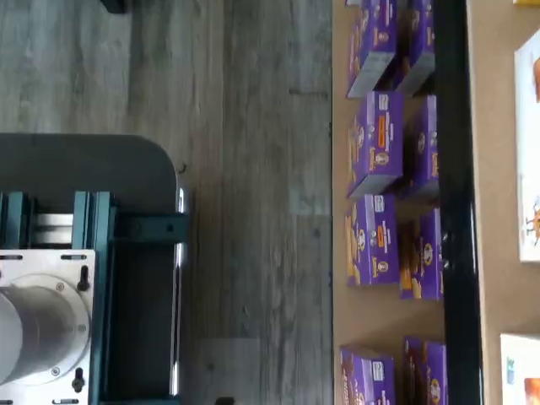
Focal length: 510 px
<question>How much distance separates the camera from the spot at (364,174)? Answer in a sentence.</question>
<answer>The range from the camera to the spot at (364,174) is 814mm.</answer>
<question>Say whether the spot at (397,66) sits closer to the lens than the spot at (57,389) does.</question>
<answer>no</answer>
<question>Could you estimate how far the spot at (452,74) is from the camera? Answer in a sentence.</question>
<answer>Looking through the camera, the spot at (452,74) is about 378mm away.</answer>
<question>The spot at (89,321) — depth? Answer in a sentence.</question>
<answer>The spot at (89,321) lies at roughly 635mm from the camera.</answer>
<question>Is the spot at (71,194) further away from the camera than the spot at (137,25)?</question>
<answer>no</answer>
<question>how far the spot at (57,389) from the spot at (364,174)
Answer in a sentence.</question>
<answer>The actual distance between the spot at (57,389) and the spot at (364,174) is close to 527mm.</answer>
